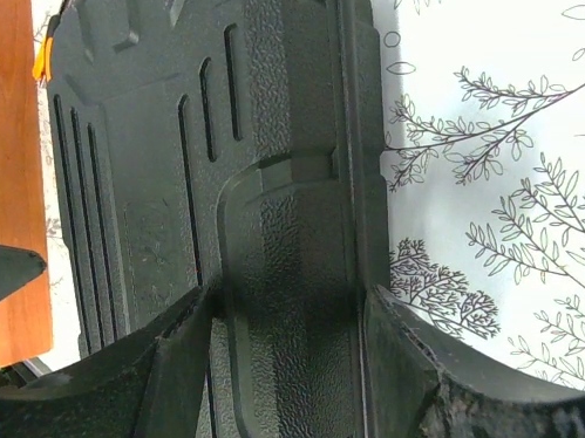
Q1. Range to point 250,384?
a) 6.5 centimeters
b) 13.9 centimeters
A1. b

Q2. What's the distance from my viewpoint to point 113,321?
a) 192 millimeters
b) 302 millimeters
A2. a

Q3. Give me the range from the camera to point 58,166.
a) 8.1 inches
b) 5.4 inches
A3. a

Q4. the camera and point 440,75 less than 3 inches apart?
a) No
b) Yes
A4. a

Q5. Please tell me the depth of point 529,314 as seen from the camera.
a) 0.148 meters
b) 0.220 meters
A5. a

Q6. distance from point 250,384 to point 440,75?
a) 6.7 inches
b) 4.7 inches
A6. b

